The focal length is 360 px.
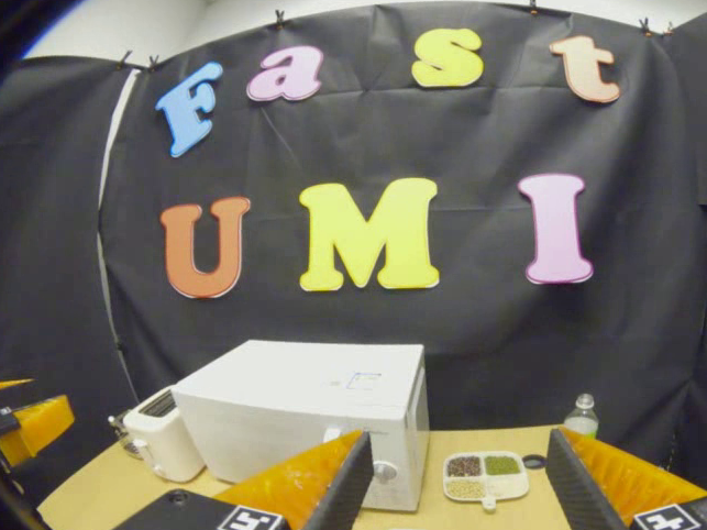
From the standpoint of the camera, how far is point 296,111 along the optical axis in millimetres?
903

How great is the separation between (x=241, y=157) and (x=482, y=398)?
97.9cm

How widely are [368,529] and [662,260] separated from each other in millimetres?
958

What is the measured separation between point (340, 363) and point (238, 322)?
0.425m

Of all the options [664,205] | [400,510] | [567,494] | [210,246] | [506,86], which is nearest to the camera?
[567,494]

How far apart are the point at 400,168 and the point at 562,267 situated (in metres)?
0.495

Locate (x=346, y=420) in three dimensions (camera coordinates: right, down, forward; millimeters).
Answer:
(-20, 241, 447)

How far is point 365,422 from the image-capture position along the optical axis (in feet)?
1.440

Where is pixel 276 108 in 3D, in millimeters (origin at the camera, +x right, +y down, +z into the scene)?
(-247, -503, 904)

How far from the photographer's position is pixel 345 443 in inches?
4.98

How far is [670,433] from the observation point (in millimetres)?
616

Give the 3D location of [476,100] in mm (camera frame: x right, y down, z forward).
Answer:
(288, -502, 796)

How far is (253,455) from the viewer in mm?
515

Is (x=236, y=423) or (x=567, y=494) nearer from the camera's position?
(x=567, y=494)

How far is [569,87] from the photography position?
2.314 feet

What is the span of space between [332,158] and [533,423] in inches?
38.41

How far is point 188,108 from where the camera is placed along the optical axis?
932mm

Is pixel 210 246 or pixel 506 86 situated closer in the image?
pixel 506 86

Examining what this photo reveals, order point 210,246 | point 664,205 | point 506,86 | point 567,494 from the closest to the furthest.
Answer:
point 567,494, point 664,205, point 506,86, point 210,246

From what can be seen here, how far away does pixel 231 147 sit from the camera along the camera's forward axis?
2.973 ft

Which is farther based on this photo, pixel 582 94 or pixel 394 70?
pixel 394 70

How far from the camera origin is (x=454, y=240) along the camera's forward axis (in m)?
0.831

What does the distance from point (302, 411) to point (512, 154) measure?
31.05 inches
